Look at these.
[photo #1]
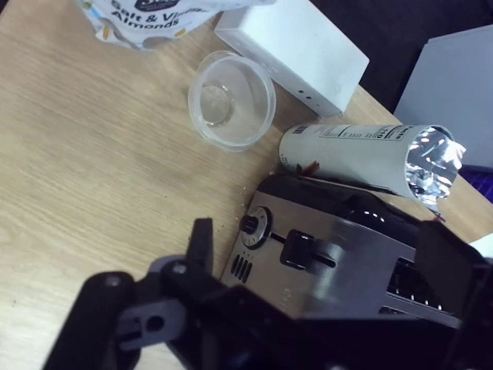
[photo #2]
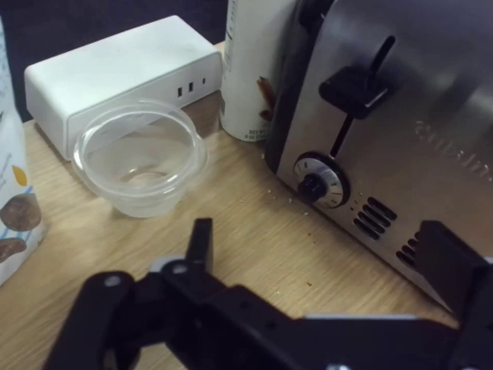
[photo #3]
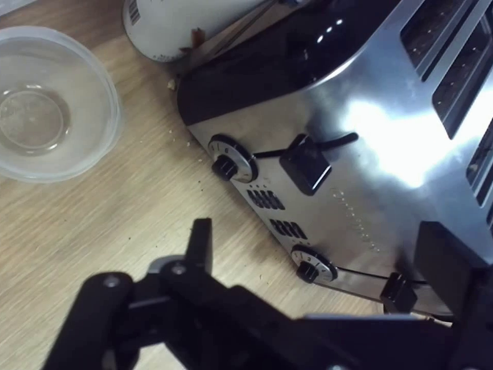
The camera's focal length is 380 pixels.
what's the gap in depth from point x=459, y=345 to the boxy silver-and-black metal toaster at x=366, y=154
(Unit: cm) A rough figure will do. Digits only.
15
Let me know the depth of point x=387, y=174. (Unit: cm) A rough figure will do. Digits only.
23
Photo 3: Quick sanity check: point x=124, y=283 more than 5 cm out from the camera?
Yes
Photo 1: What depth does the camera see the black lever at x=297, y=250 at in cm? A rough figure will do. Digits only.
34
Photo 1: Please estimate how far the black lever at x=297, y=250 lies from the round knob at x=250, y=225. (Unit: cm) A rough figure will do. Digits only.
9
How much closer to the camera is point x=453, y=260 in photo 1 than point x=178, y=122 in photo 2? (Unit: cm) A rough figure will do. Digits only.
17
